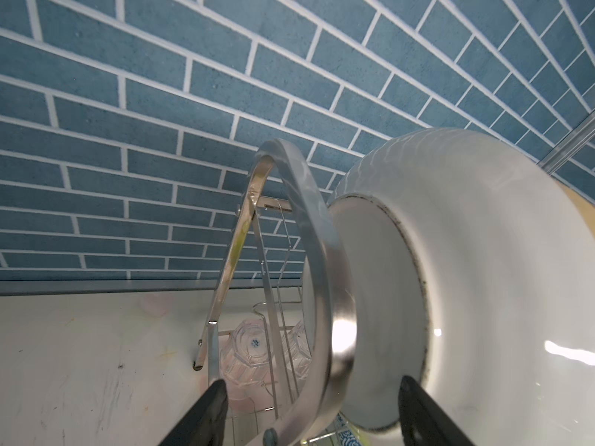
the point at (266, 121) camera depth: 36.4 cm
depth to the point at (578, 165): 59.4 cm
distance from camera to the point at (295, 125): 37.9 cm
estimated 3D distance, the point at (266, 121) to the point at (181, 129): 11.0 cm
